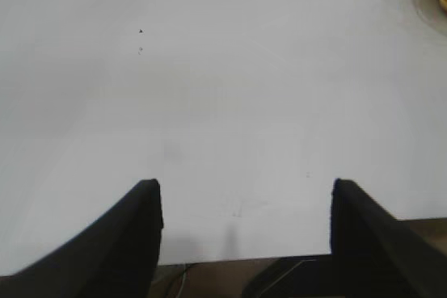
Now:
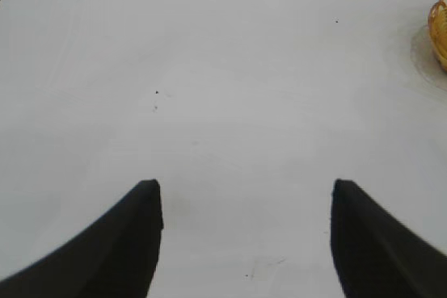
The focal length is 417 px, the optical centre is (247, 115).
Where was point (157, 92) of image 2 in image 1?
[141, 31]
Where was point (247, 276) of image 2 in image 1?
[235, 216]
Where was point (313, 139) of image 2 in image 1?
[302, 83]
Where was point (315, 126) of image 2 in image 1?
[305, 69]
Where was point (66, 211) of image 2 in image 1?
[65, 154]
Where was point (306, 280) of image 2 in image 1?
[288, 219]
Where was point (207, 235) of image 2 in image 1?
[198, 178]
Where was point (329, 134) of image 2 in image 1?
[318, 78]
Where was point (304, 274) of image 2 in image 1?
[286, 214]
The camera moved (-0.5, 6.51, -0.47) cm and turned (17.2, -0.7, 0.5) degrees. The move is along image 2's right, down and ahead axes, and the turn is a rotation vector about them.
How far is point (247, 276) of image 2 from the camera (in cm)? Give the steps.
Match in image 1: (235, 216)
Lens distortion: small
Without the rotation = (235, 216) rotated by (-17.2, 0.7, -0.5) degrees = (240, 364)
Disparity in y = 364 − 276 = 88 px
Pixels from centre = 364 − 115 = 249 px
Depth = (focal length × move down − pixels from centre × move ahead) / disparity = (417 × 6.51 − 249 × (-0.47)) / 88 = (2714.67 − (-117.03)) / 88 = 2831.7 / 88 = 32.2 cm
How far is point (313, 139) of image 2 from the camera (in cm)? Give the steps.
Match in image 1: (302, 83)
Lens distortion: small
Without the rotation = (302, 83) rotated by (-17.2, 0.7, -0.5) degrees = (309, 209)
Disparity in y = 209 − 139 = 70 px
Pixels from centre = 209 − 115 = 94 px
Depth = (focal length × move down − pixels from centre × move ahead) / disparity = (417 × 6.51 − 94 × (-0.47)) / 70 = (2714.67 − (-44.18)) / 70 = 2758.85 / 70 = 39.4 cm
